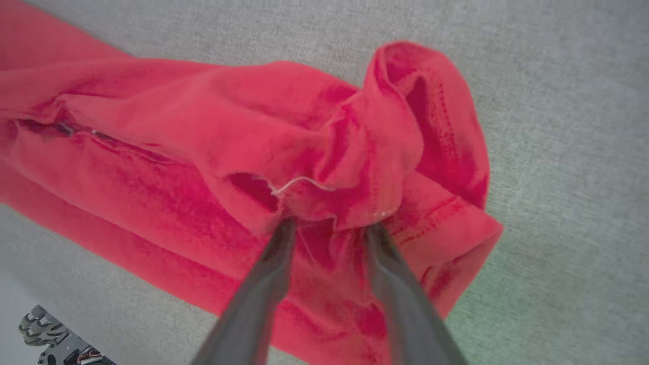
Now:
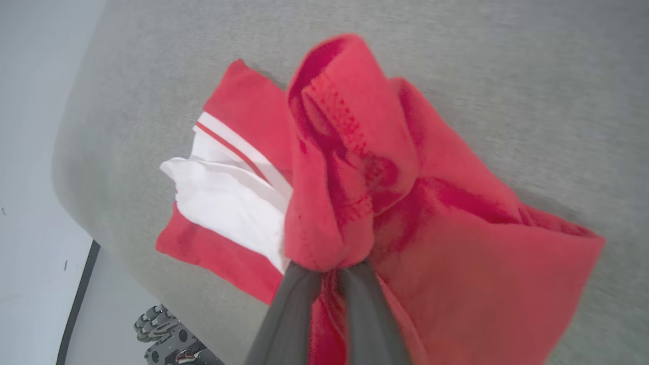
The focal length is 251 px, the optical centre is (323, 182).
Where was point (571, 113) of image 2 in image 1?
[451, 20]
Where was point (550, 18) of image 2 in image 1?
out of view
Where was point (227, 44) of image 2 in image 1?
out of view
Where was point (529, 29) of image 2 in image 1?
out of view
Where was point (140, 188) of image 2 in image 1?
out of view
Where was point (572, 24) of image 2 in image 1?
out of view
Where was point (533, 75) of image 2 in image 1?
out of view
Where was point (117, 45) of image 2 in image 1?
out of view
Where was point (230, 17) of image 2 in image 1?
out of view
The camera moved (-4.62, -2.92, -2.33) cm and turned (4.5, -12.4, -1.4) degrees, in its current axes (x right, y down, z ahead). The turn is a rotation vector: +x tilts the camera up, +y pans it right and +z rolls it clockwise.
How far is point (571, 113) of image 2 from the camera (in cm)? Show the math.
Same point in image 1: (451, 20)
Lens distortion: too large to triangulate
Depth by eye ≈ 12.9 cm
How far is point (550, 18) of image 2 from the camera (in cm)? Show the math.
Same point in image 1: out of view, so can't triangulate
Depth by eye ≈ 14.1 cm
